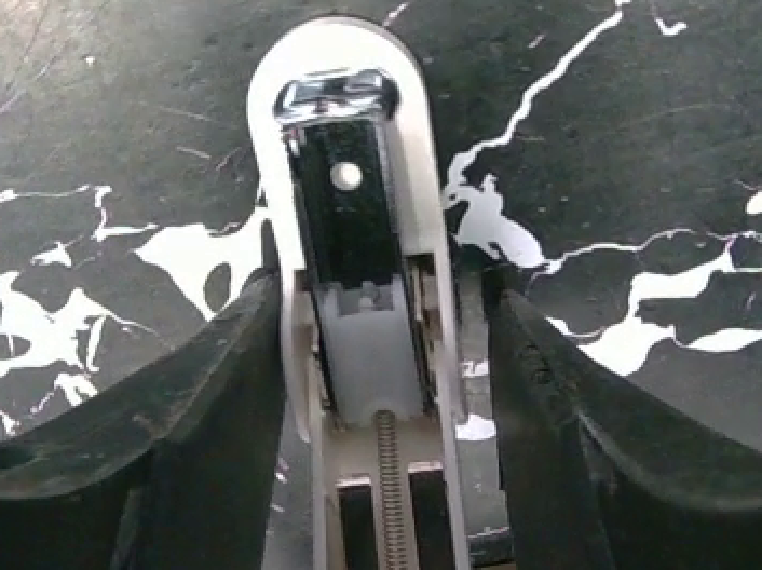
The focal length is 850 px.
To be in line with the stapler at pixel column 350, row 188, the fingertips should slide 0.005m to the left.
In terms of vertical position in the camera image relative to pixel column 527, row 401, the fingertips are further up.
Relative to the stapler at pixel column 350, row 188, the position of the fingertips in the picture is lower.
